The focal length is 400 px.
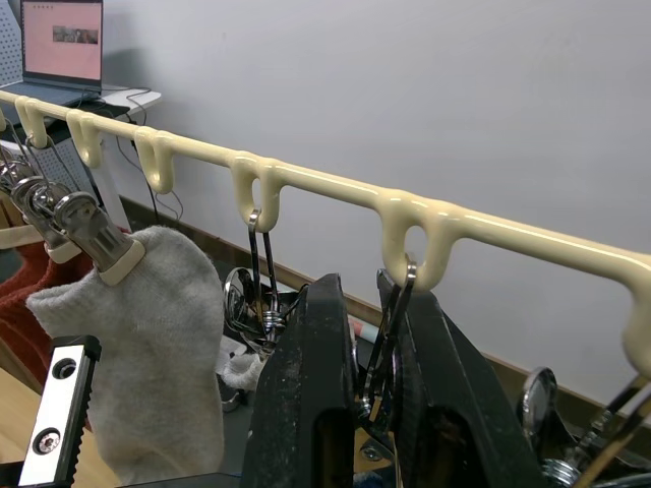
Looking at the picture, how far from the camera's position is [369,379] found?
0.076 meters

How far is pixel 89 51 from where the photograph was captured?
0.993 metres

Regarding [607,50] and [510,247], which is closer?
[510,247]

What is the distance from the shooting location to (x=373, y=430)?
0.075 metres

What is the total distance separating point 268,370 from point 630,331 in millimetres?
63

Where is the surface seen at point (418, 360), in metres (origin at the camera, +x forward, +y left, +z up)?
(0.067, -0.016, -0.020)

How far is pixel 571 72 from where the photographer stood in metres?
0.627

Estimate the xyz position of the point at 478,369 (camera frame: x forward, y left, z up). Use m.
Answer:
(0.068, -0.026, -0.022)

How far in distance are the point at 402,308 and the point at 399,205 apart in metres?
0.020

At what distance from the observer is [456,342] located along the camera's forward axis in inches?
2.84

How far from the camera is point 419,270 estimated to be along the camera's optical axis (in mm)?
77

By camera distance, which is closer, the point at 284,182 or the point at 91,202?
the point at 284,182

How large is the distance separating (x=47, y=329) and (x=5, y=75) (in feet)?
4.548

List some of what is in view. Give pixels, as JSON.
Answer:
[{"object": "hanger bar", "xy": [488, 229]}]

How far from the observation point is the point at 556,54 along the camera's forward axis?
2.054 feet

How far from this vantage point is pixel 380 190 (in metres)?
0.075

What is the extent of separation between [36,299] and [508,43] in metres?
0.739

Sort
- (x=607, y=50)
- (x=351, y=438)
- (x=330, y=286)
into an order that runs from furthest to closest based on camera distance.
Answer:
(x=607, y=50) > (x=330, y=286) > (x=351, y=438)
